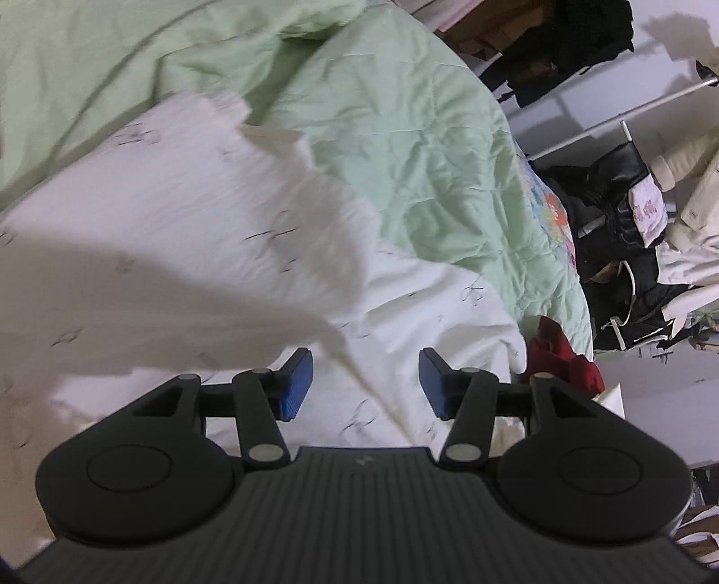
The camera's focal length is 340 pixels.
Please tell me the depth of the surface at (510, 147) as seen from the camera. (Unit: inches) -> From where the picture was taken, the surface at (510, 147) is about 17.6 inches away.
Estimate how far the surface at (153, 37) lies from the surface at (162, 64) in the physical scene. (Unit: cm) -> The surface at (153, 37) lies at a distance from the surface at (162, 64) of about 4.2 centimeters.
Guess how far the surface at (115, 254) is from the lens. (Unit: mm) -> The distance between the lens and the surface at (115, 254) is 144 millimeters.
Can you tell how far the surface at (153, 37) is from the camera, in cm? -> Seen from the camera, the surface at (153, 37) lies at a depth of 18.8 centimeters.
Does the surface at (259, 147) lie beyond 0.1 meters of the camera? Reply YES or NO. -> YES
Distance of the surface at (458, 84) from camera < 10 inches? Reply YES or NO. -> NO
